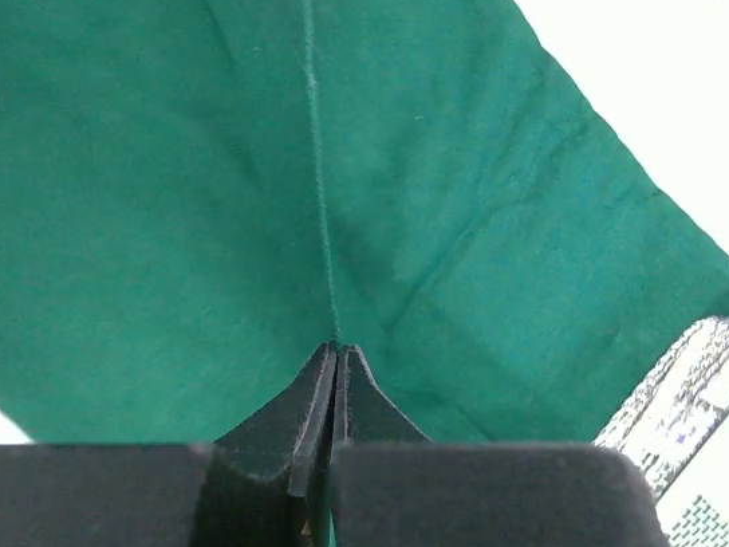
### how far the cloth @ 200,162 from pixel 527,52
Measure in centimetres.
16.8 cm

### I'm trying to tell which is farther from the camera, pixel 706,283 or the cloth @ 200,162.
Pixel 706,283

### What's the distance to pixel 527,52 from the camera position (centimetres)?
26.2 cm

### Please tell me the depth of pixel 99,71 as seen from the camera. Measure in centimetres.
22.7 cm

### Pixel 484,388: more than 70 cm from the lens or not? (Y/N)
N

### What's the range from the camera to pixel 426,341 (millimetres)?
271 mm

